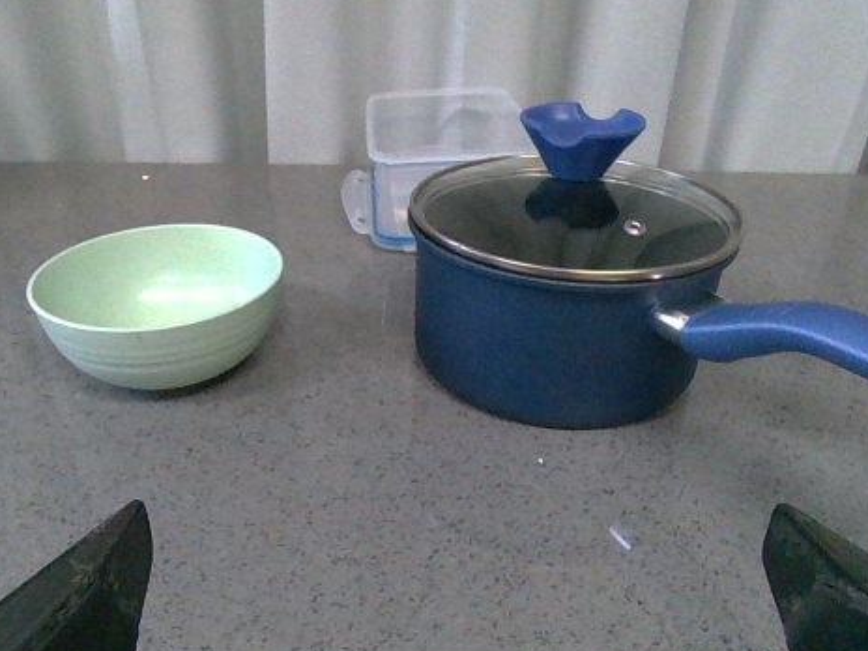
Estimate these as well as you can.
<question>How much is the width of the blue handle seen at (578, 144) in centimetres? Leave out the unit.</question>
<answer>4.6</answer>
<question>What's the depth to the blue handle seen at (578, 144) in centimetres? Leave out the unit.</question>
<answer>34.8</answer>
